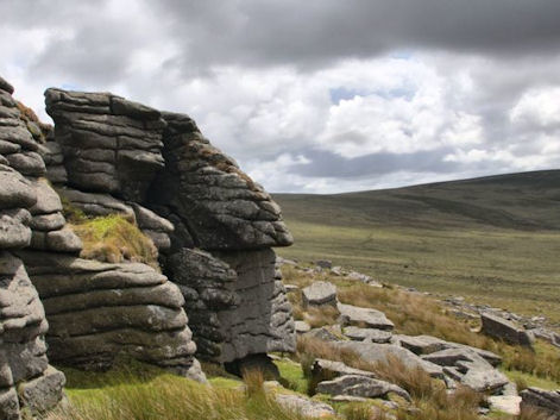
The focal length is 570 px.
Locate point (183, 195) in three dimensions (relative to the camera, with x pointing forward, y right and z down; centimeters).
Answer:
(2231, -380, -56)

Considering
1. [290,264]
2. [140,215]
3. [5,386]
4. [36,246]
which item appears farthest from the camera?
[290,264]

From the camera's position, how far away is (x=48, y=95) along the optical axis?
19.7m

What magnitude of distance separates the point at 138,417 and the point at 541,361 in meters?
23.6

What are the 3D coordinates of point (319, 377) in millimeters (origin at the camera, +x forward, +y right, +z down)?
(19520, 1315, 5688)

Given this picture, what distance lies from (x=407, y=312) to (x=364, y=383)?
1993cm

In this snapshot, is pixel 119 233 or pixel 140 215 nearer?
pixel 119 233

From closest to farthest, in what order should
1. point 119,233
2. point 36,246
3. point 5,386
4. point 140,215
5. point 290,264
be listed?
1. point 5,386
2. point 36,246
3. point 119,233
4. point 140,215
5. point 290,264

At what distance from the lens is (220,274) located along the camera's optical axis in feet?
68.4

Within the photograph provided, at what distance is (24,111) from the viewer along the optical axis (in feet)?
63.6

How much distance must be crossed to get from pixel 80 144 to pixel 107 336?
7.85m

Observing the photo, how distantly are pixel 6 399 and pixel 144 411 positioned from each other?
3082 mm

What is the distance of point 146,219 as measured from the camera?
20.4m

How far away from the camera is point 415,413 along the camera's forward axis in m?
13.3

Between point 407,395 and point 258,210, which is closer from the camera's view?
point 407,395

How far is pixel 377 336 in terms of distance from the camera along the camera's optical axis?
91.3ft

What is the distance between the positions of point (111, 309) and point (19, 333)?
355cm

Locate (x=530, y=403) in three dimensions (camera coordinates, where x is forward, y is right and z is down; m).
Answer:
(18.60, 7.91, 6.13)

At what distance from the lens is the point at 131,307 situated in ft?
48.7

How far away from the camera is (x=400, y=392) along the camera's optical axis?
698 inches

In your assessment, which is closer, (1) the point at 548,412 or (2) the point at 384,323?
(1) the point at 548,412

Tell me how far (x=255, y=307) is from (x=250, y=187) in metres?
4.69

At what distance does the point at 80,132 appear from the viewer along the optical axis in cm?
1942
